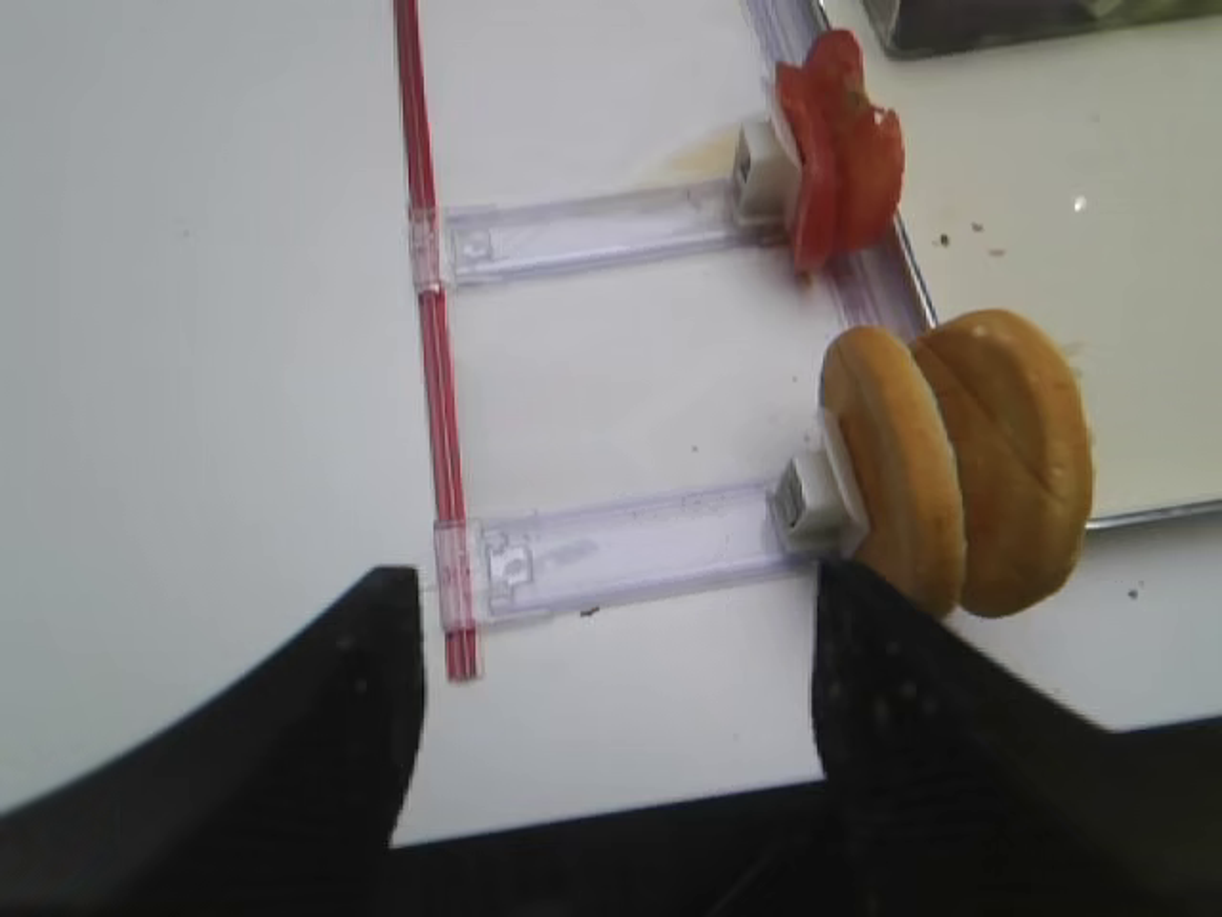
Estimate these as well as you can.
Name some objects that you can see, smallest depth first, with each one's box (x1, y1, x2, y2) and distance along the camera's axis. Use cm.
red rod: [393, 0, 479, 680]; 31.7 cm
clear plastic strip: [435, 483, 838, 632]; 32.8 cm
red tomato slice toy: [777, 31, 905, 273]; 33.5 cm
clear plastic strip: [441, 178, 785, 287]; 38.7 cm
white tray: [825, 0, 1222, 523]; 39.0 cm

